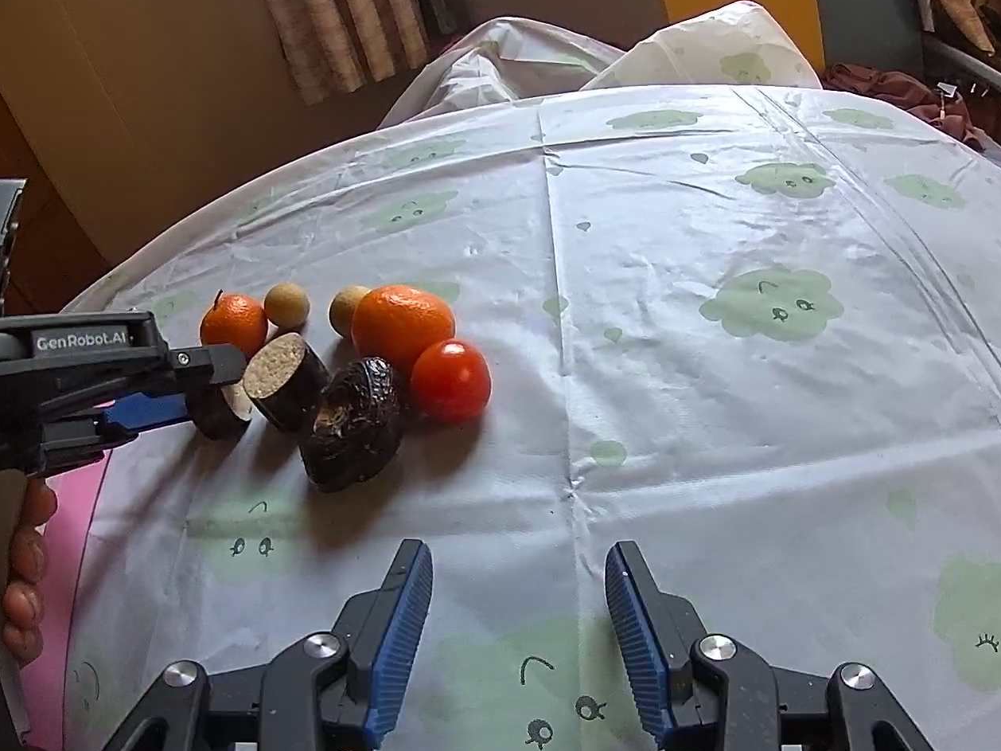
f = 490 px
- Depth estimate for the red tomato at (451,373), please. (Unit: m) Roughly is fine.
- 0.16 metres
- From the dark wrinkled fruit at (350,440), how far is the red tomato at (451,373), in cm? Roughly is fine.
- 4 centimetres
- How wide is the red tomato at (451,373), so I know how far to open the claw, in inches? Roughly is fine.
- 1 inch
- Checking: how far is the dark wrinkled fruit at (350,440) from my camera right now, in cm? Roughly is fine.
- 15 centimetres
